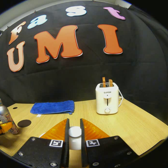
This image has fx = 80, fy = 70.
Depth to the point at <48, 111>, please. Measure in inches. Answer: 15.9 in
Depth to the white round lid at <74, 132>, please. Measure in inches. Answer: 4.0 in
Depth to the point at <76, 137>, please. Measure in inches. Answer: 3.5 in
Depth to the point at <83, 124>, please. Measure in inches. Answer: 4.7 in
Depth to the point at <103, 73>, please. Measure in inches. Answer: 20.0 in
